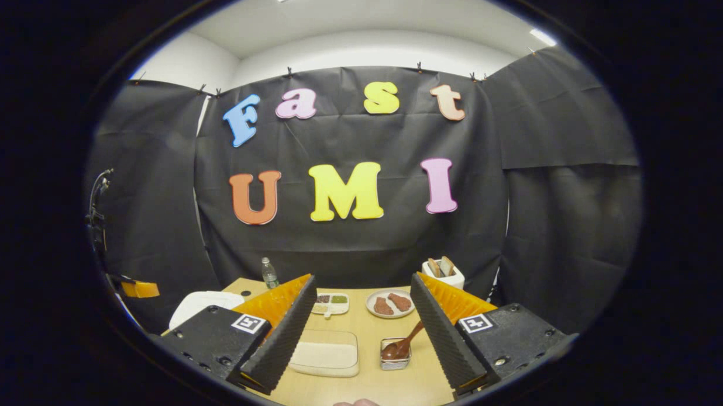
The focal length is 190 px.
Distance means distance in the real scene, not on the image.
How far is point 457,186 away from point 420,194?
0.733 feet

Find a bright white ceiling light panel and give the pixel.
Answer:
(539, 35)

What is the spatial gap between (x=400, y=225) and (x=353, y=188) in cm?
30.6

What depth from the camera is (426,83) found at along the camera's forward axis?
91.5cm

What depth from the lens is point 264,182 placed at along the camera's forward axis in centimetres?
87.4

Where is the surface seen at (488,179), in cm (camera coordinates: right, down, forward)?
(72.3, -15.4, 88.4)

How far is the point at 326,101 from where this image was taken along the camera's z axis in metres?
0.889

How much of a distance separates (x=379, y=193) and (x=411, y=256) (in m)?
0.398

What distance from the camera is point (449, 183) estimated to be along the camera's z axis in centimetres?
89.2

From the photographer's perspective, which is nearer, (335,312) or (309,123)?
(335,312)

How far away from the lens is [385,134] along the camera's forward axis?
913mm

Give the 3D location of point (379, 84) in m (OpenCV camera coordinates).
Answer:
(0.105, -0.807, 0.903)

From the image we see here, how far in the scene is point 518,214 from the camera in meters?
0.762

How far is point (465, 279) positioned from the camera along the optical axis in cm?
88.7

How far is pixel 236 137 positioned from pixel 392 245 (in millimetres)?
1093

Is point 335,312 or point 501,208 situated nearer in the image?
point 335,312

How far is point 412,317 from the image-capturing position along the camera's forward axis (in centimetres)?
54.7

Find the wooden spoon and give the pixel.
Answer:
(401, 344)

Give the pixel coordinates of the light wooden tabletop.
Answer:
(372, 364)
